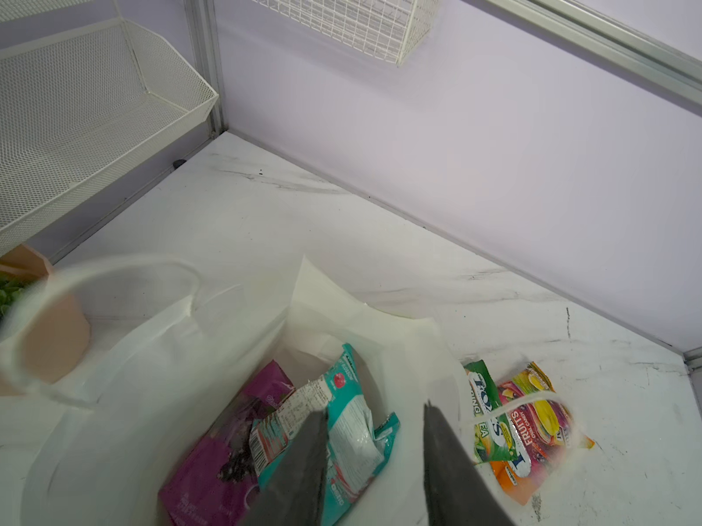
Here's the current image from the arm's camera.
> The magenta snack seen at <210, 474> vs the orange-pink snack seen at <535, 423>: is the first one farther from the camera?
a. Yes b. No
b. No
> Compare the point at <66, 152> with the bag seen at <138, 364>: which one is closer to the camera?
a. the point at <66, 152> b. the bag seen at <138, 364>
b. the bag seen at <138, 364>
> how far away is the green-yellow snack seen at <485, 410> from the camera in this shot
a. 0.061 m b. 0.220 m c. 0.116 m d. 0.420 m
d. 0.420 m
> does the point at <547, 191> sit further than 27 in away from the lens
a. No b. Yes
a. No
